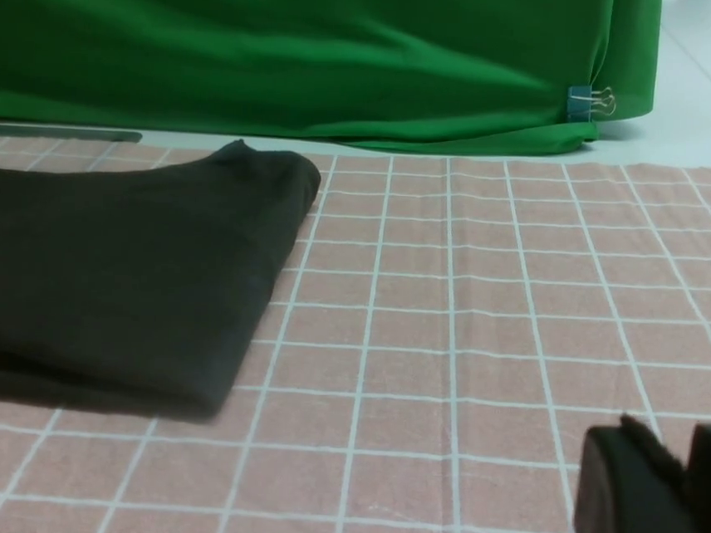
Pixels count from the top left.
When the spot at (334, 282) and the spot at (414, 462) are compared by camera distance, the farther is the spot at (334, 282).
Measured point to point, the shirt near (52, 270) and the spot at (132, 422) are 11.2 centimetres apart.
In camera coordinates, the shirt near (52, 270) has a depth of 42.1 centimetres.
